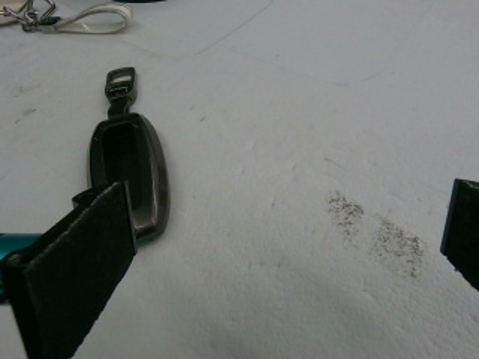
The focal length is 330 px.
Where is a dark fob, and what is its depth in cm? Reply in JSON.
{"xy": [132, 169], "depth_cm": 16.9}
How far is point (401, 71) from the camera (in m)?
0.232
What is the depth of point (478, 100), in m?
0.208
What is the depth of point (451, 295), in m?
0.135
